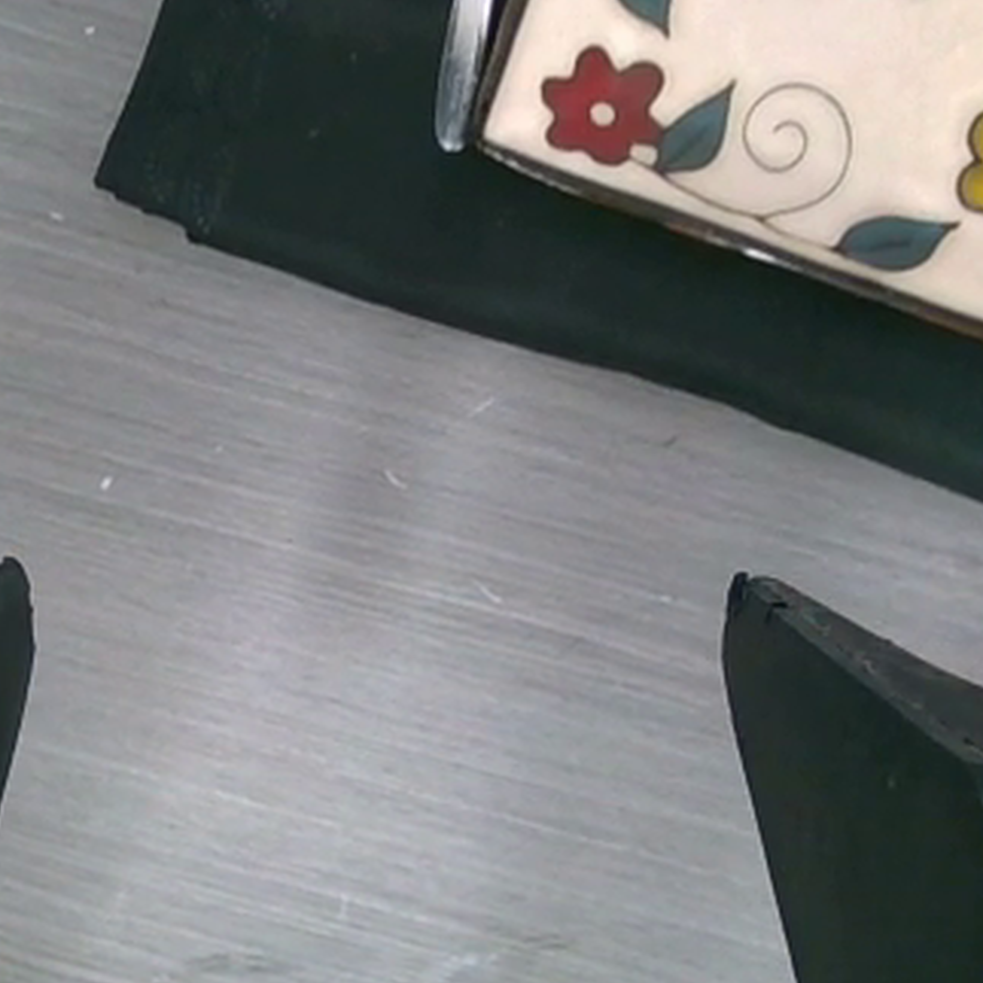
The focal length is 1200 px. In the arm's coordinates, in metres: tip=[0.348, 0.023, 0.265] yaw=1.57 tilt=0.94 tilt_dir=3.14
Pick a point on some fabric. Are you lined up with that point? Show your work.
Fabric: pixel (272, 132)
Spot straight below the gripper: (378, 556)
Offset right in the picture ≈ -0.036 m
Offset up in the picture ≈ 0.138 m
Picture right, in the arm's axes = (cos(yaw), sin(yaw)) = (cos(1.57), sin(1.57)) = (0.001, 1.000)
Picture up, in the arm's axes = (-sin(yaw), cos(yaw)) = (-1.000, 0.001)
Move = offset right · picture right + offset up · picture up = -0.036 · (0.001, 1.000) + 0.138 · (-1.000, 0.001) = (-0.138, -0.036) m
New position = tip + move = (0.348, 0.023) + (-0.138, -0.036) = (0.210, -0.013) m
Distance to move = √((-0.138)² + (-0.036)²) = 0.143 m
Lined up (within 0.02 m)? 0.143 ≥ 0.02, so no
